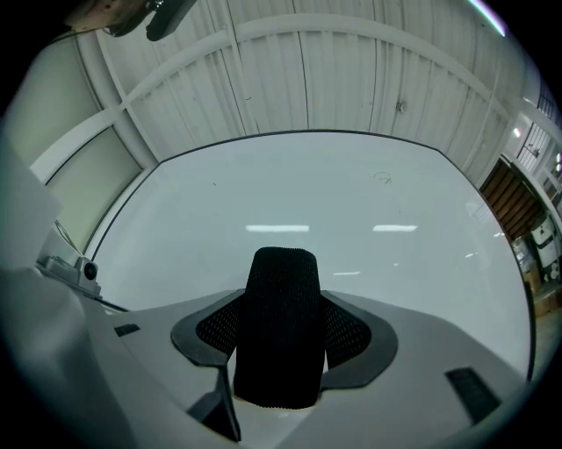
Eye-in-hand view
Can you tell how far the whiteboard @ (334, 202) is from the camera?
7.0 in
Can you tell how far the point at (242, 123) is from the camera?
46.9 in
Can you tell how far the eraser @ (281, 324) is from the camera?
3.3 in
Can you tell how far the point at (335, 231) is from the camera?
6.0 in
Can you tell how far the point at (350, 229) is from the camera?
6.0 in
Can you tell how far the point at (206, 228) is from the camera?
7.0 in
